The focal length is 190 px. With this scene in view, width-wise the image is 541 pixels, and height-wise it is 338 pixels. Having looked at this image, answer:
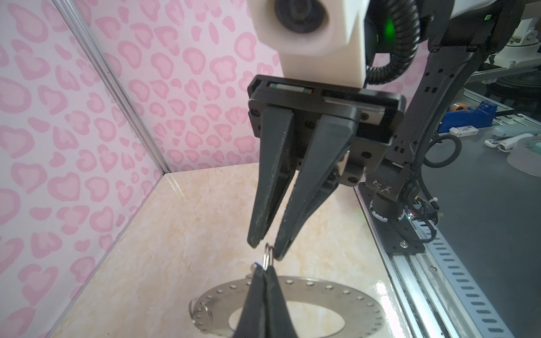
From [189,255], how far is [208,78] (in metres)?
0.51

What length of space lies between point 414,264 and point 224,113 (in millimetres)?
657

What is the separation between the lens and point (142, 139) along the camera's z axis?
74.1cm

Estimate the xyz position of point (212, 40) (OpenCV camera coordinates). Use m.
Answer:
(-0.150, -0.361, 0.567)

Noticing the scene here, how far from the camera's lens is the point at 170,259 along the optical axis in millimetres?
486

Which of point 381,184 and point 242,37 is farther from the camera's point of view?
point 242,37

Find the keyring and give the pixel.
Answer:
(337,293)

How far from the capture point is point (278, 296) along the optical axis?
2.84 inches

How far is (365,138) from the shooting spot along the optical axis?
120mm

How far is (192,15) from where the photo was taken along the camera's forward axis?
53.7 centimetres

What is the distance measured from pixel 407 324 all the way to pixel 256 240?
14.60 inches

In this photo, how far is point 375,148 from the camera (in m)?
0.12

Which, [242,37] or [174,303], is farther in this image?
[242,37]

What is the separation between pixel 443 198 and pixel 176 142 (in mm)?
871

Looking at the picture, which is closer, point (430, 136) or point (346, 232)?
point (430, 136)

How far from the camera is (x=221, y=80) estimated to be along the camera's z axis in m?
0.63

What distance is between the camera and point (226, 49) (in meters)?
0.58

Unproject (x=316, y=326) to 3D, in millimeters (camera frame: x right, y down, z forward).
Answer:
(93, 257, 329)
